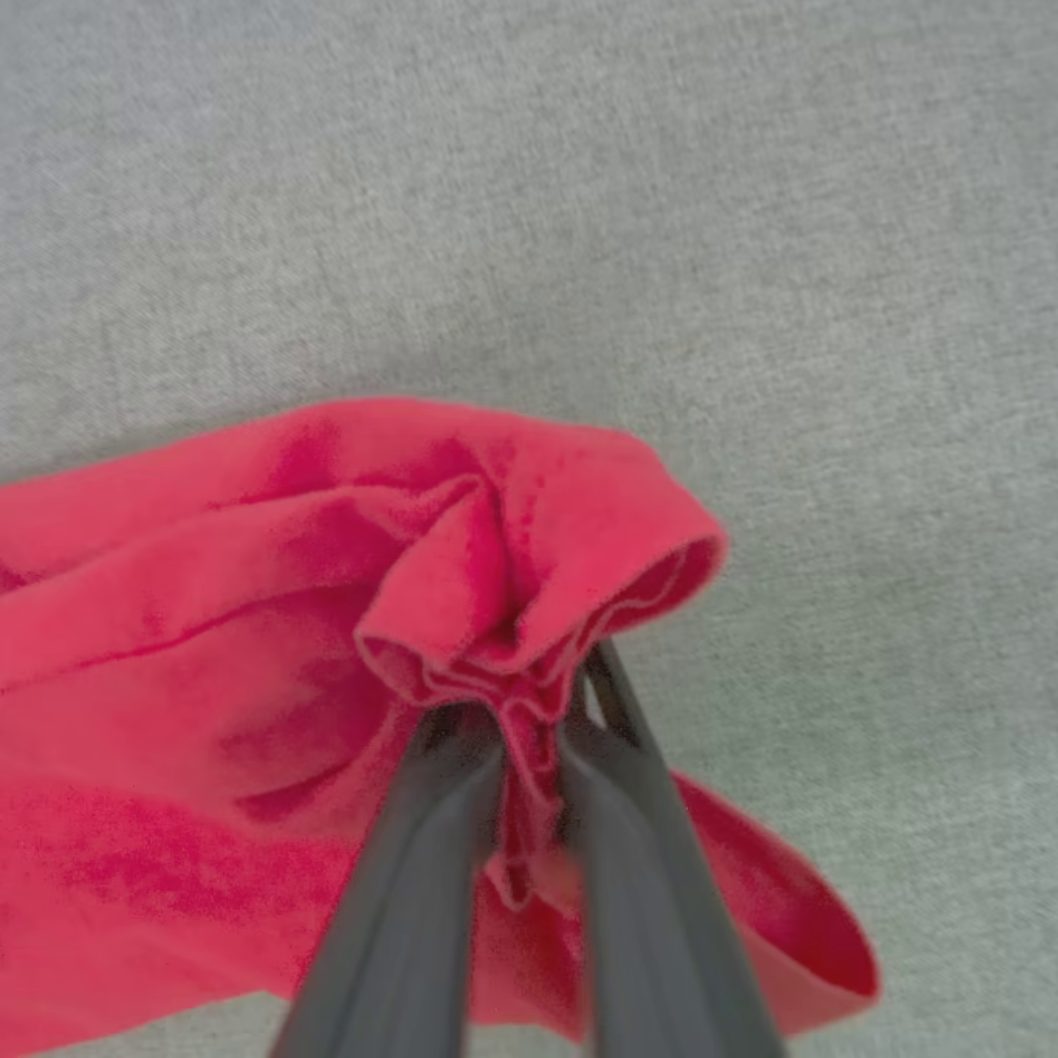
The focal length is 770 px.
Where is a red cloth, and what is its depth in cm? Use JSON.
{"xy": [64, 748], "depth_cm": 16.5}
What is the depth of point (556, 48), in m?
0.202
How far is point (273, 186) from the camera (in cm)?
20.3
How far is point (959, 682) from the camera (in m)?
0.161
